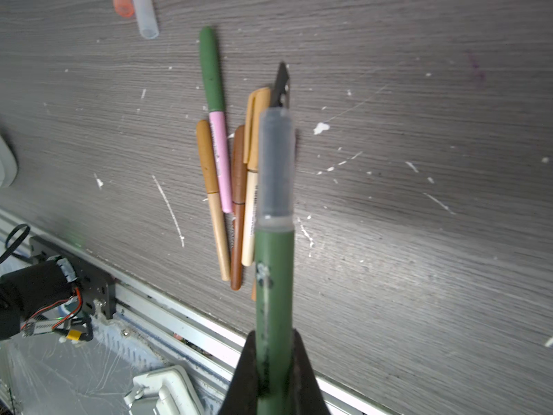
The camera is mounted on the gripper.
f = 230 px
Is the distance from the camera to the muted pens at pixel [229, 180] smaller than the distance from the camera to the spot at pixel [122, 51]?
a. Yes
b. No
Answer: a
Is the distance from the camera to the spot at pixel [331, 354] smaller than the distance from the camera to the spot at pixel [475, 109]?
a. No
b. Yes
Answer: a
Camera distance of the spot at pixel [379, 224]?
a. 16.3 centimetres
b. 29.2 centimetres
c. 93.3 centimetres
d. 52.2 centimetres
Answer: a
